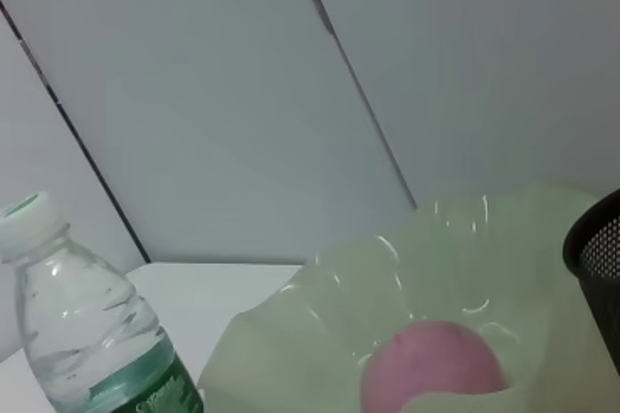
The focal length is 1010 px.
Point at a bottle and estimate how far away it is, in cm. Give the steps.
Pixel: (110, 373)
Opposite edges: (53, 405), (169, 340)
Size in the image = sqrt((169 - 53)**2 + (405 - 340)**2) = 133 px
Actual size ~ 5.7 cm
Distance = focal length * actual size / size in the image = 1010 * 5.7 / 133 = 43.3 cm
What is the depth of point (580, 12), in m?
0.464
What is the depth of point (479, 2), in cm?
50.1
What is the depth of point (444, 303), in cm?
55.6
